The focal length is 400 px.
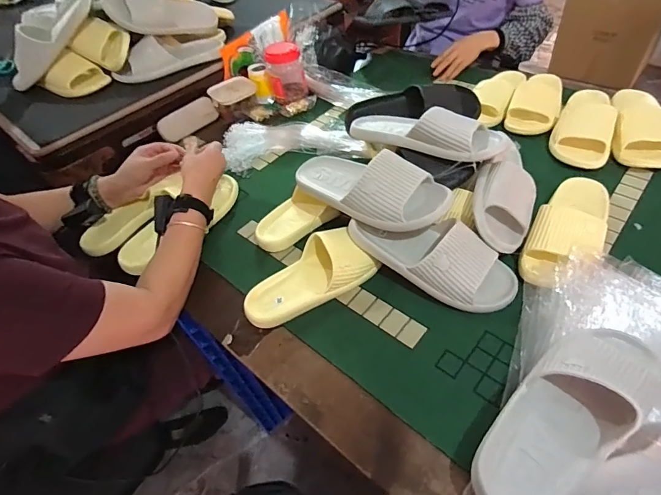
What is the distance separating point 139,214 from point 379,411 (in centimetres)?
56.9

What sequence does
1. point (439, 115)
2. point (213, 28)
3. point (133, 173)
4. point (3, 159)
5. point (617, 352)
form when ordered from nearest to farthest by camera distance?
point (617, 352) → point (439, 115) → point (133, 173) → point (213, 28) → point (3, 159)

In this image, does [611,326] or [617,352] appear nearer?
[617,352]

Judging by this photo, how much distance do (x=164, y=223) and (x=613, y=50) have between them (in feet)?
6.492

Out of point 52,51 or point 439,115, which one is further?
point 52,51

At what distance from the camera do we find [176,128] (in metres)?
0.978

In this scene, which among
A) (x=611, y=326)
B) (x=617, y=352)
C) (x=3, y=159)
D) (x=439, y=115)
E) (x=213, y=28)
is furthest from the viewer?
(x=3, y=159)

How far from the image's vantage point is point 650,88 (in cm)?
174.3

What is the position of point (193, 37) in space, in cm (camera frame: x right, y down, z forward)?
(-35.0, -54.4, 105.5)

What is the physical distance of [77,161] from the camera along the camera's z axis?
0.882 metres

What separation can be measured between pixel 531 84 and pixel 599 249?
18.14 inches

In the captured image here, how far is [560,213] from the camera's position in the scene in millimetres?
575

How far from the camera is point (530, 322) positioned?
511 millimetres

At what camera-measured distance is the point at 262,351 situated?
57.9 centimetres

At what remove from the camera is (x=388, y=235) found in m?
0.625

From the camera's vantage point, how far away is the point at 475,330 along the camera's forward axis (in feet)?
1.778

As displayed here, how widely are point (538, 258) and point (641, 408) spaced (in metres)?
0.243

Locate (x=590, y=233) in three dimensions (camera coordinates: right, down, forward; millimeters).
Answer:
(380, -21, 556)

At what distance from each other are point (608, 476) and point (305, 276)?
449 mm

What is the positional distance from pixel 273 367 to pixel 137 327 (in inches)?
8.12

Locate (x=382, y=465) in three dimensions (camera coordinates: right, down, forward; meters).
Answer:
(0.061, 0.252, 0.457)

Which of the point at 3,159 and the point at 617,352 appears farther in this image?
the point at 3,159

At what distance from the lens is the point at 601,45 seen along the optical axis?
1.685 m
